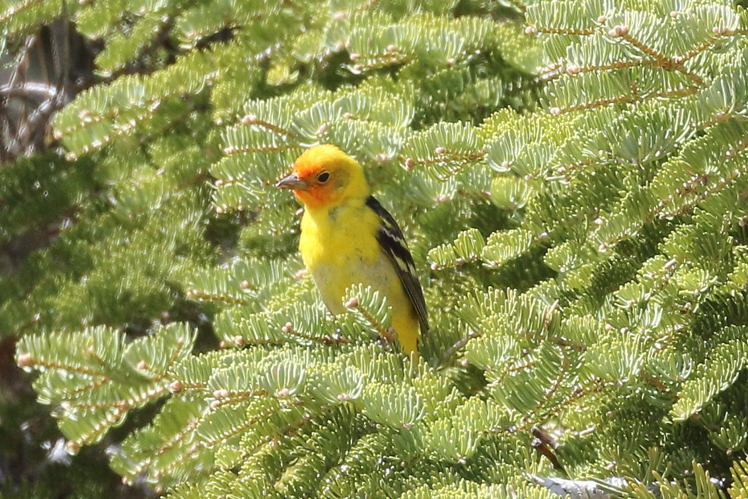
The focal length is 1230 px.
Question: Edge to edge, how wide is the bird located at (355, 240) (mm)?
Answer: about 58 mm

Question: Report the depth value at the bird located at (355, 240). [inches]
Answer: about 28.6 in

